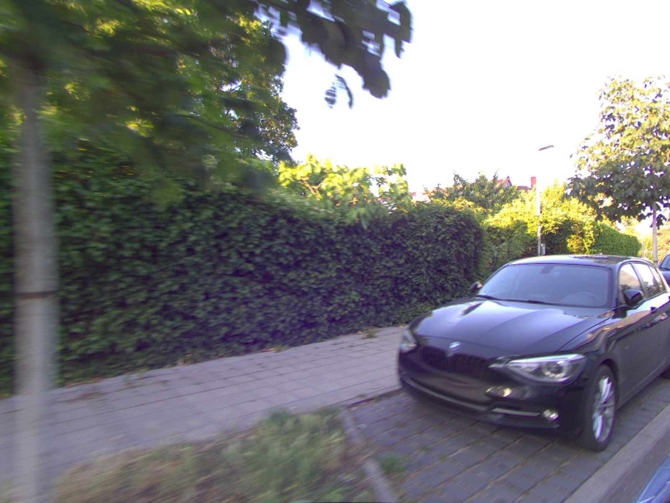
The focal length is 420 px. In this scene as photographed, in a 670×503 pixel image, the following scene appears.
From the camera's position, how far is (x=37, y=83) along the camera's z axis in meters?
2.12

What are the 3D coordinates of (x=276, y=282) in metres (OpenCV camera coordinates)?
(-0.91, 0.47, 6.58)

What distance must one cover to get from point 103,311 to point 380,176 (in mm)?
5833

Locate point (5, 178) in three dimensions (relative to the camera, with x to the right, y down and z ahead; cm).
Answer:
(-332, -71, 430)

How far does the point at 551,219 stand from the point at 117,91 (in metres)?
13.4

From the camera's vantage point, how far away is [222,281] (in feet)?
19.4

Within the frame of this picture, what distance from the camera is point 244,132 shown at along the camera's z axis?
242 cm

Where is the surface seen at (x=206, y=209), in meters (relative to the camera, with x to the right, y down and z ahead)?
(-1.68, -0.53, 5.49)

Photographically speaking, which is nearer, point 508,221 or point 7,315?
point 7,315

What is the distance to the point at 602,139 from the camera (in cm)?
910

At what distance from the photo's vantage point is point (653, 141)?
7.63 m

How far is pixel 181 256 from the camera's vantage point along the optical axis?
5521mm

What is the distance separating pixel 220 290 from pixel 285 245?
3.94 feet

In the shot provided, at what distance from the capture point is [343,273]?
24.2 feet

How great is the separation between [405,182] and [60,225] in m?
5.78

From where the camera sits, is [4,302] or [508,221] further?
[508,221]

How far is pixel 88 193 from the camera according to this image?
4617 millimetres

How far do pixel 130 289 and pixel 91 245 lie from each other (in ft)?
2.30

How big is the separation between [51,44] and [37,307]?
4.36 meters

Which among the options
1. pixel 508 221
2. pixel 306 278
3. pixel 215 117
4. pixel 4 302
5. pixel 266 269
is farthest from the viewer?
pixel 508 221

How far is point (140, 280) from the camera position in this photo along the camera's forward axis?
17.3ft

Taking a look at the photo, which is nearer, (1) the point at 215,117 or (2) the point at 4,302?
(1) the point at 215,117

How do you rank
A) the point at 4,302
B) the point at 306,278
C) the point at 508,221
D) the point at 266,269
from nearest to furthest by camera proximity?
the point at 4,302 → the point at 266,269 → the point at 306,278 → the point at 508,221
